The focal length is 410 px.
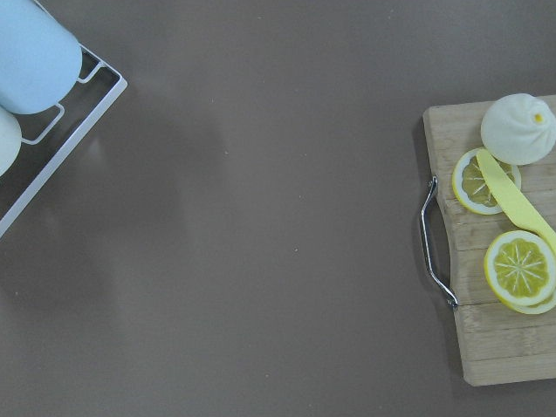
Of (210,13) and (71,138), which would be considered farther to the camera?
(210,13)

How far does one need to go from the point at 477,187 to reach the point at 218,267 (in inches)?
9.24

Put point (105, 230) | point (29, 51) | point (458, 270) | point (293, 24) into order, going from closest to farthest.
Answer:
point (29, 51), point (458, 270), point (105, 230), point (293, 24)

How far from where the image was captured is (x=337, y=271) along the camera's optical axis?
1.172 ft

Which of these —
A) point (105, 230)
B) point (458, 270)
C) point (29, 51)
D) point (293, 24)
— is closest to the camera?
point (29, 51)

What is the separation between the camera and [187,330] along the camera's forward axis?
352 millimetres

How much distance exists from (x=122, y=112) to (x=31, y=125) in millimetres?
85

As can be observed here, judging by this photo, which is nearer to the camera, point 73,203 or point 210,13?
point 73,203

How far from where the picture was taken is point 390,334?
34.8cm

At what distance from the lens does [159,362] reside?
34.9 centimetres

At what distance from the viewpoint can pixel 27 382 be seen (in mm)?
349

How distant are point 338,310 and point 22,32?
0.31 meters

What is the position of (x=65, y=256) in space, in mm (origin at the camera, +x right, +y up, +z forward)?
(-191, -44, 365)

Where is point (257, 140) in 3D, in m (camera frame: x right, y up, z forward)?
(-0.019, 0.064, 0.378)

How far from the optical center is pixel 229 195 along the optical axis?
0.37 m

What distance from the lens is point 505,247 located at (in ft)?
1.08

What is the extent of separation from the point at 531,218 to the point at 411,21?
0.21m

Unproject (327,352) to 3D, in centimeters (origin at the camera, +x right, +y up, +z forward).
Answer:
(4.3, -12.3, 34.7)

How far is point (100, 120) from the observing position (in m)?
0.39

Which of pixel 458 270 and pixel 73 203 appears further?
pixel 73 203

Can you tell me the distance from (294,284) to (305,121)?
15.1 cm

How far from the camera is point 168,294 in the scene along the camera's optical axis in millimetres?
358

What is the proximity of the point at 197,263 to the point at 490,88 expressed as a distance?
12.44 inches
